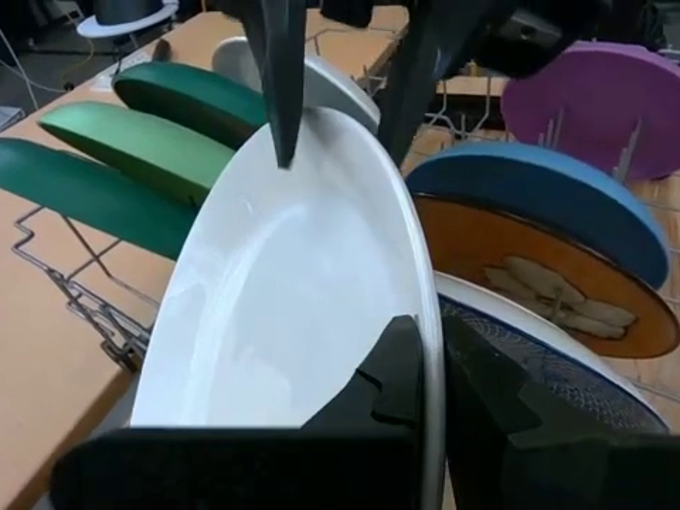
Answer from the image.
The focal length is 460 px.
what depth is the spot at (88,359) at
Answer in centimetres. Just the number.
52.0
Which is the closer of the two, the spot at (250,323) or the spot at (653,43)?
spot at (250,323)
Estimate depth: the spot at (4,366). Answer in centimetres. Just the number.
53.6
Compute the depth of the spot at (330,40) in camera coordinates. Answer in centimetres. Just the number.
110.8
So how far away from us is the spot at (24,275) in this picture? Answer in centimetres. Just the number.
65.3
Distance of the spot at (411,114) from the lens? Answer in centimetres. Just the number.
16.1
